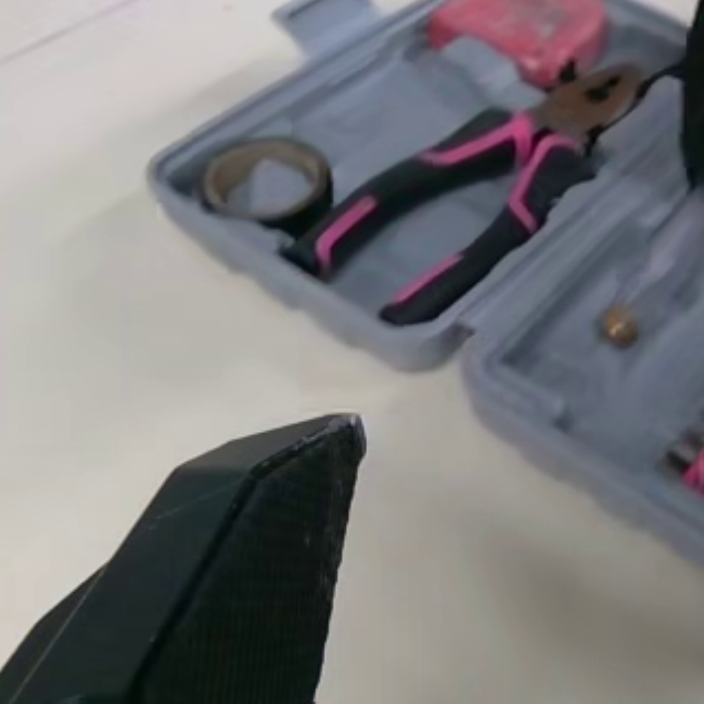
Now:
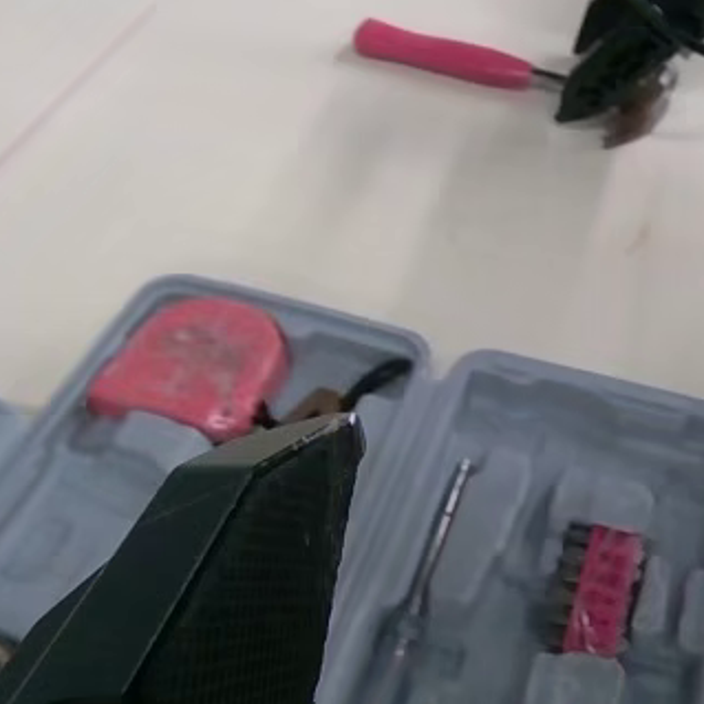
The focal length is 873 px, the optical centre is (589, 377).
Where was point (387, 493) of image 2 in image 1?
[665, 145]
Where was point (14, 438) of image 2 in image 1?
[367, 24]
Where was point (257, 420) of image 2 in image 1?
[563, 73]
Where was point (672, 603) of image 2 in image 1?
out of view
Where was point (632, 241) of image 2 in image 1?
out of view
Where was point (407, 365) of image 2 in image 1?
out of view
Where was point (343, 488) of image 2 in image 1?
on the gripper
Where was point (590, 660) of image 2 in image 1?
out of view
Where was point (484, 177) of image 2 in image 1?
out of view
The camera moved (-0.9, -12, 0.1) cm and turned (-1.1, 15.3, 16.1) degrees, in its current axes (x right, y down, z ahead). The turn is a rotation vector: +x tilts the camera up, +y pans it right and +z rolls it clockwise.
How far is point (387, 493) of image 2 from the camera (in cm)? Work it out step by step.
Same point in image 1: (665, 145)
Lens distortion: small
Without the rotation = (665, 145) rotated by (1.1, -15.3, -16.1) degrees = (360, 143)
Parallax in y = 143 - 493 = -350 px
Pixels from centre = 143 - 377 = -234 px
Depth = (focal length * move down - pixels from centre * move ahead) / parallax = (873 * (-12) - (-234) * 0.1) / (-350) = (-10476 - (-23.4)) / (-350) = -10452.6 / (-350) = 29.9 cm
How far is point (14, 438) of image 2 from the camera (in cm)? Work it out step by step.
Same point in image 1: (367, 24)
Lens distortion: too large to triangulate
Estimated depth ≈ 28.7 cm
